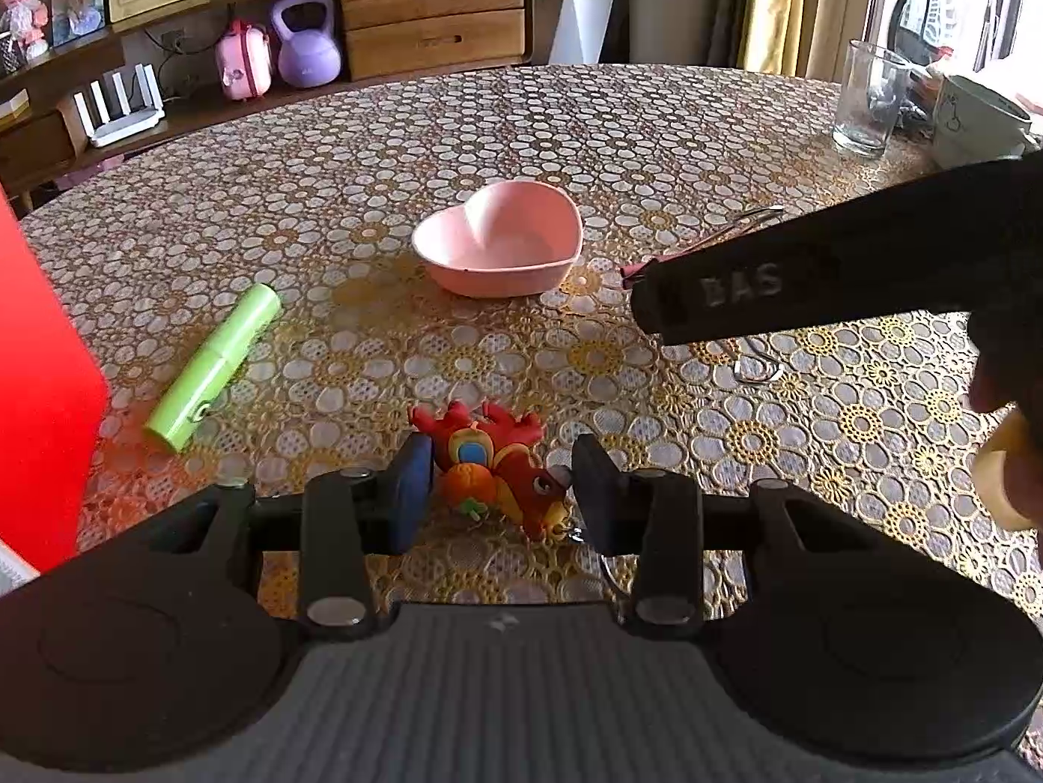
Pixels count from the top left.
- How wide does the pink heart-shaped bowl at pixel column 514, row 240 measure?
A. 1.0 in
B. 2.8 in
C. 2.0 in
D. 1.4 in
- B
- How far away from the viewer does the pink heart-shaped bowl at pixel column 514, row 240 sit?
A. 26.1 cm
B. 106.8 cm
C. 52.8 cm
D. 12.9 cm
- A
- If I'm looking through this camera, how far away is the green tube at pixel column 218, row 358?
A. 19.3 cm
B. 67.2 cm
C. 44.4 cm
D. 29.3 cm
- A
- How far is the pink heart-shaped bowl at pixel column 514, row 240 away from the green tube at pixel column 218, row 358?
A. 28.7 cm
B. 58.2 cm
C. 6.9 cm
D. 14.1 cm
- D
